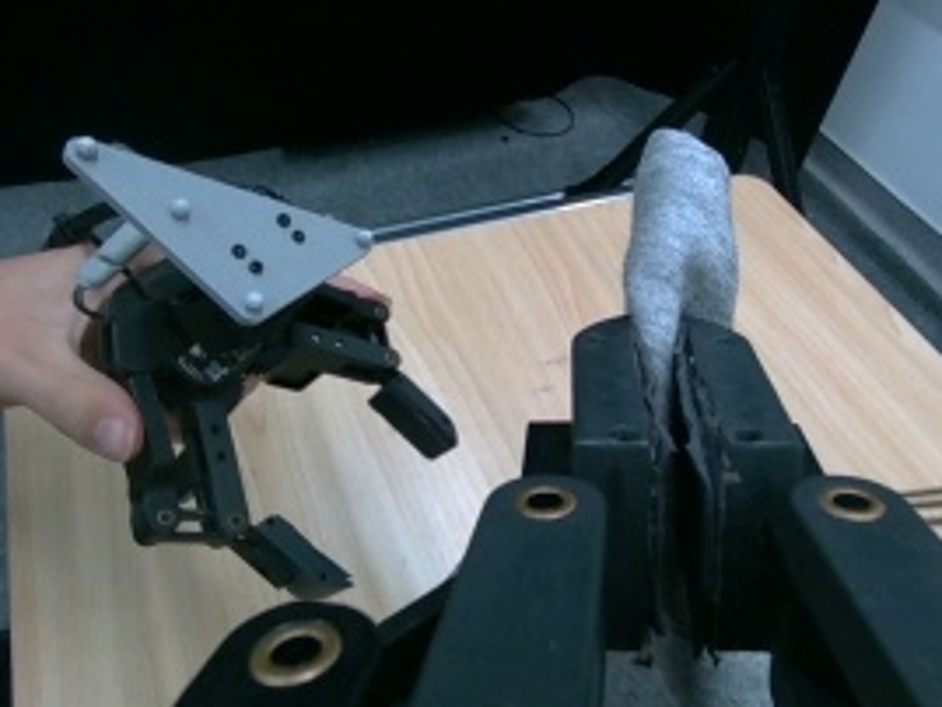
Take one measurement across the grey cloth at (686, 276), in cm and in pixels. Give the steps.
Actual span ≈ 1.9 cm
Edges: (625, 276), (737, 276)
Span in pixels = 737 − 625 = 112 px
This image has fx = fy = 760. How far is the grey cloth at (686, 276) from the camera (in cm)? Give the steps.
Distance = focal length × actual span / span in pixels = 760 × 1.9 / 112 = 12.9 cm
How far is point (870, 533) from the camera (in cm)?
6.7
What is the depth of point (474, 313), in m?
0.534
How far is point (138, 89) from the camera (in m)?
1.276
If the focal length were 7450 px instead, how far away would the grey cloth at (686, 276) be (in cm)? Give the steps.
Distance = focal length × actual span / span in pixels = 7450 × 1.9 / 112 = 126.4 cm
